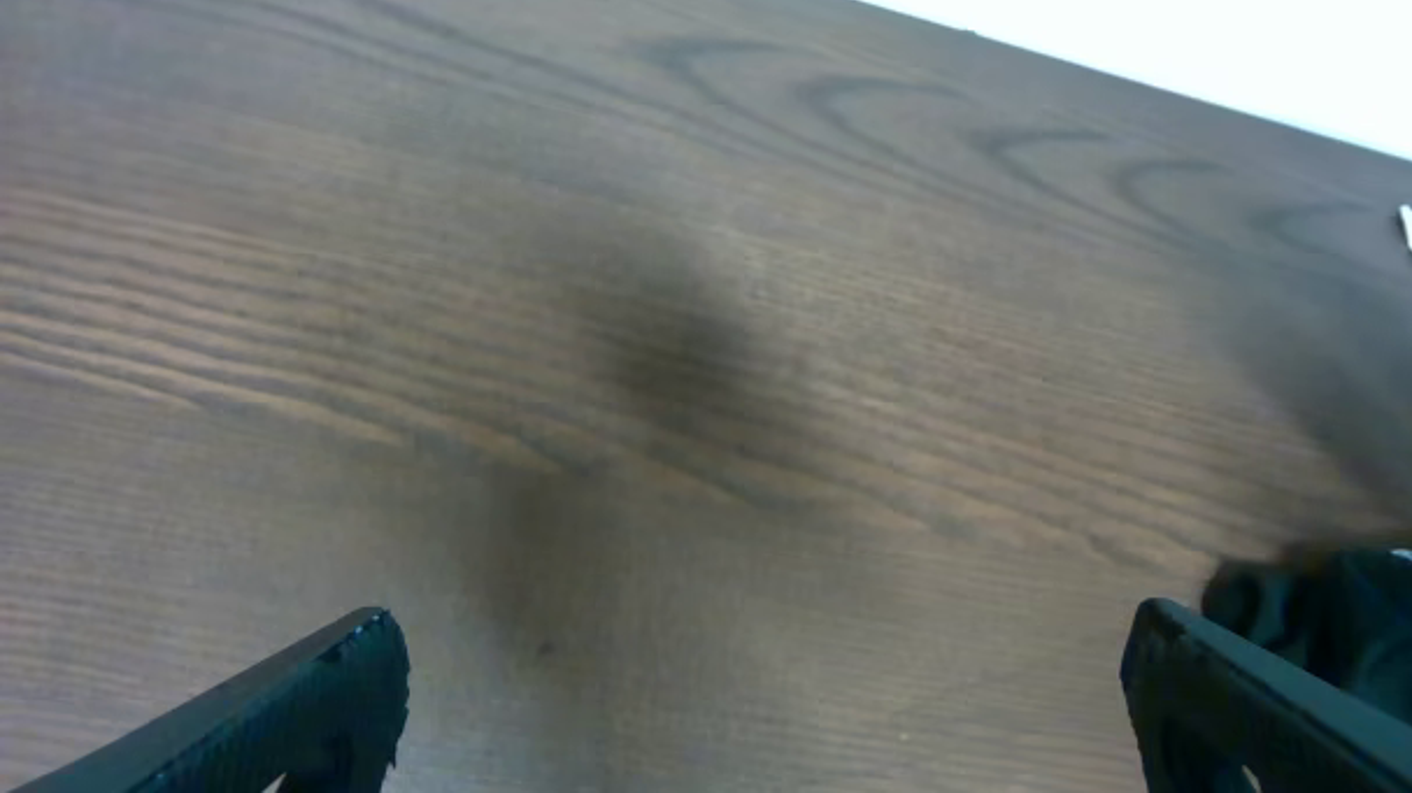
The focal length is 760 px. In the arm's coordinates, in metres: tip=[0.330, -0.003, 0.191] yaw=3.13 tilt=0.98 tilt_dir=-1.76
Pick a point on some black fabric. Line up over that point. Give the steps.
Black fabric: at (1373, 619)
Going straight down, the gripper lands at: (601, 733)
Offset right in the picture ≈ 0.361 m
Offset up in the picture ≈ 0.056 m
Picture right, in the arm's axes = (cos(yaw), sin(yaw)) = (cos(3.13), sin(3.13)) = (-1.000, 0.012)
Picture up, in the arm's axes = (-sin(yaw), cos(yaw)) = (-0.012, -1.000)
Move = offset right * picture right + offset up * picture up = 0.361 * (-1.000, 0.012) + 0.056 * (-0.012, -1.000) = (-0.362, -0.052) m
Target = tip + move = (0.330, -0.003) + (-0.362, -0.052) = (-0.032, -0.055) m
Length of the move = sqrt((-0.362)^2 + (-0.052)^2) = 0.366 m
Lined up before the move (within 0.02 m)? 0.366 >= 0.02, so no
